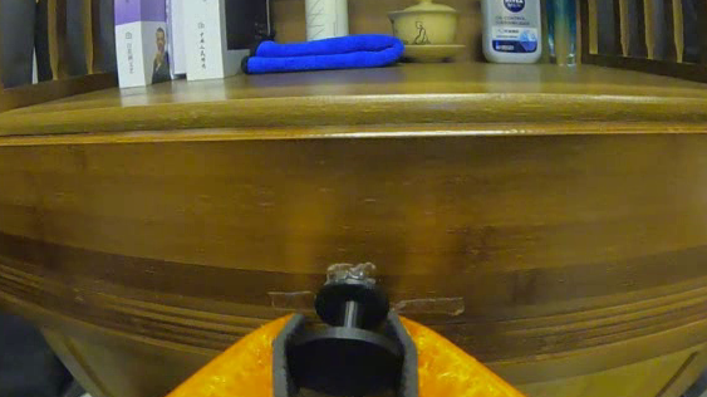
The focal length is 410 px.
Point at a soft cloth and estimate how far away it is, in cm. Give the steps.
Location: (353, 52)
Edges: (248, 57), (403, 48)
Size in pixels = √((403 - 248)² + (57 - 48)²) = 155 px
True size ≈ 13.5 cm
Distance = focal length × true size / size in pixels = 410 × 13.5 / 155 = 35.7 cm
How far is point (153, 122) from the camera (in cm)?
15.4
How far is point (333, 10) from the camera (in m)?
0.378
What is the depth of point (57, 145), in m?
0.154
